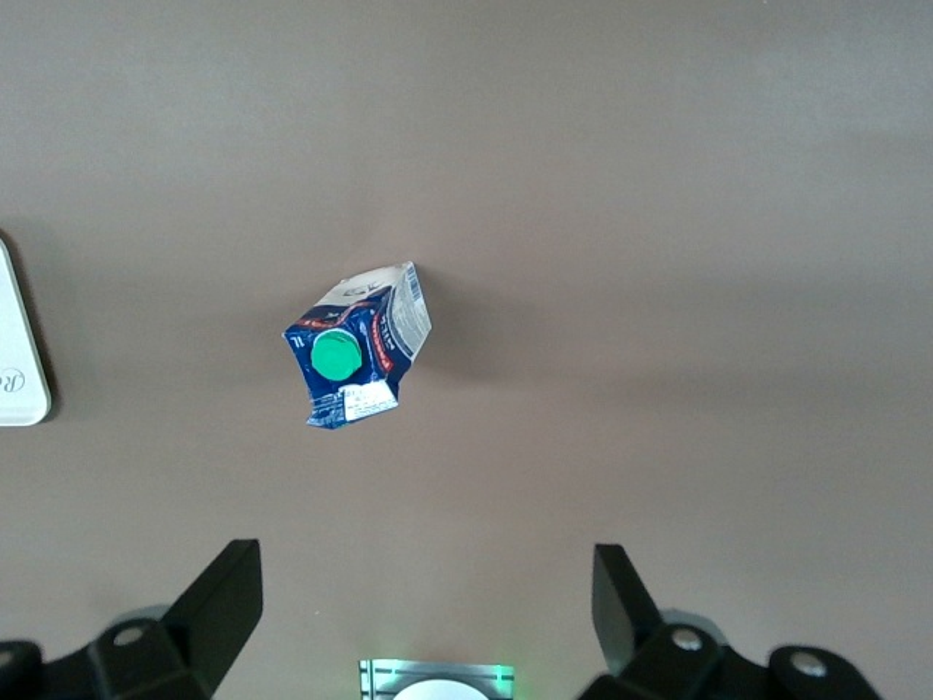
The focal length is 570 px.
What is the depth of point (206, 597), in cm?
12.0
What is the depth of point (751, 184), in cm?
50.8
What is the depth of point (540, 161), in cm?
50.9
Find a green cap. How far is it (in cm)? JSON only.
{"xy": [336, 353], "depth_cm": 37.6}
